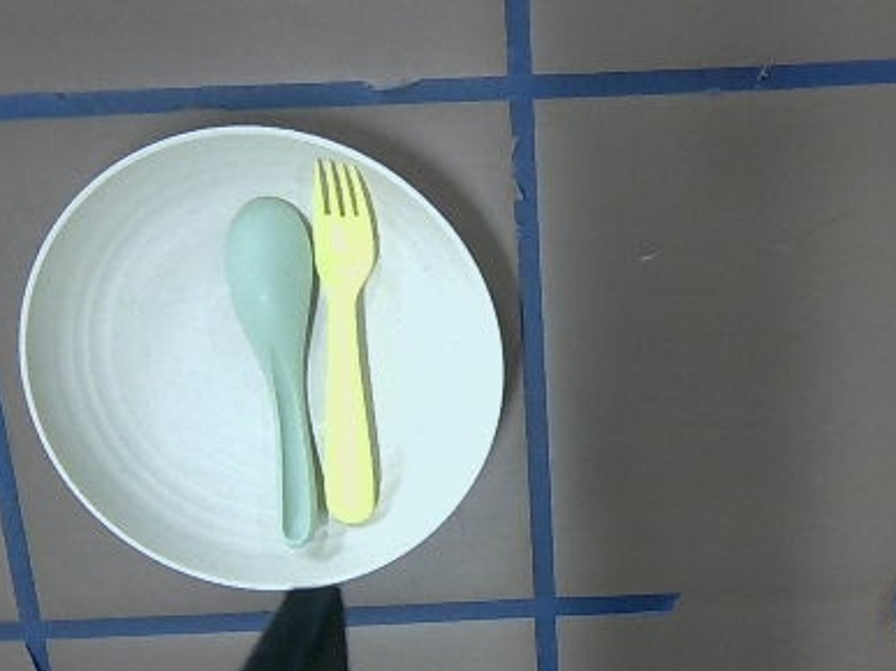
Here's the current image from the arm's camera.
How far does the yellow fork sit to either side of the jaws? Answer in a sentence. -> To be in line with the yellow fork, the fingertips should slide 12.1 cm to the left.
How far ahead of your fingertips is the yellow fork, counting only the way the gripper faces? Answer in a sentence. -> The fingertips would come level with the yellow fork after a forward move of 29.9 cm.
